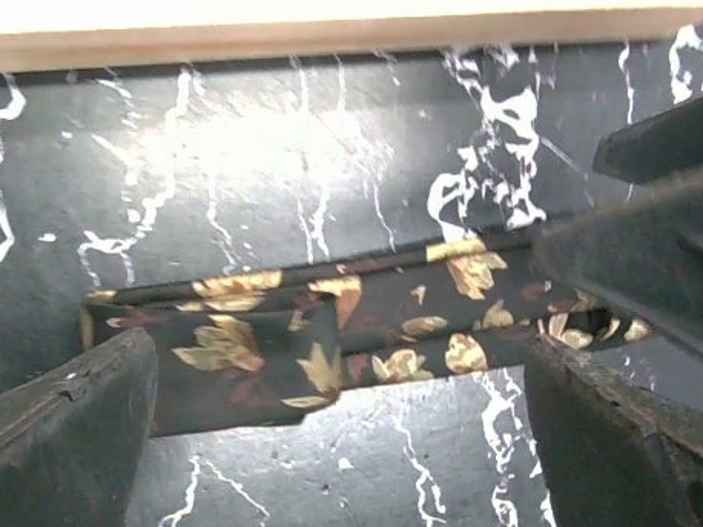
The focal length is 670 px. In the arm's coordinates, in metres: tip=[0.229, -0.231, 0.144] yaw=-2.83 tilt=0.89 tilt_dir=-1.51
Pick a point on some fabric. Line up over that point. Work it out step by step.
Fabric: pixel (277, 338)
Going straight down, the gripper lands at: (271, 315)
Offset right in the picture ≈ 0.003 m
Offset up in the picture ≈ -0.008 m
Picture right, in the arm's axes = (cos(yaw), sin(yaw)) = (cos(-2.83), sin(-2.83)) = (-0.952, -0.307)
Picture up, in the arm's axes = (-sin(yaw), cos(yaw)) = (0.307, -0.952)
Move = offset right * picture right + offset up * picture up = 0.003 * (-0.952, -0.307) + (-0.008) * (0.307, -0.952) = (-0.005, 0.007) m
Goal = tip + move = (0.229, -0.231) + (-0.005, 0.007) = (0.224, -0.224) m
Length of the move = sqrt((-0.005)^2 + 0.007^2) = 0.009 m
Already lined up (within 0.02 m)? 0.009 < 0.02, so yes
